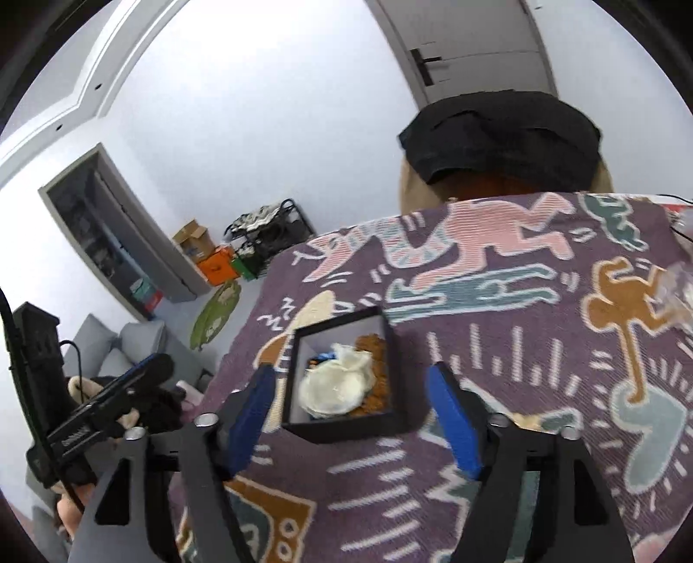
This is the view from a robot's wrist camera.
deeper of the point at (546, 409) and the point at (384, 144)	the point at (384, 144)
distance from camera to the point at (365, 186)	165 cm
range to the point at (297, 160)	158 cm
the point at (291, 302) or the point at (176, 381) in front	the point at (291, 302)
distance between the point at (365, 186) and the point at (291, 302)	144 cm
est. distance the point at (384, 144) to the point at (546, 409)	161 cm
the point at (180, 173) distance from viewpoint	174 cm
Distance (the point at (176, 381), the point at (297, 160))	158 cm
